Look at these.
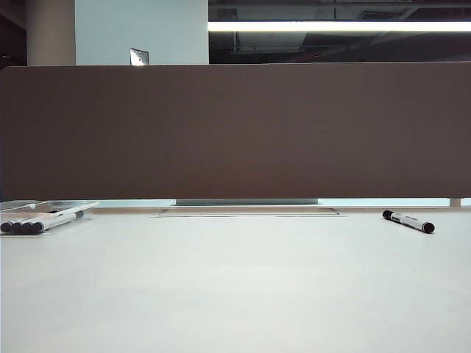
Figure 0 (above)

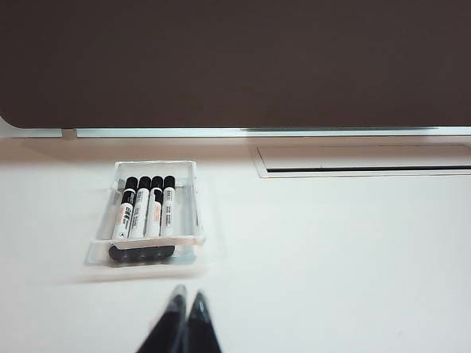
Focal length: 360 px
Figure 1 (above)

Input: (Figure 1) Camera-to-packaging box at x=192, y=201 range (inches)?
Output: 16.5 inches
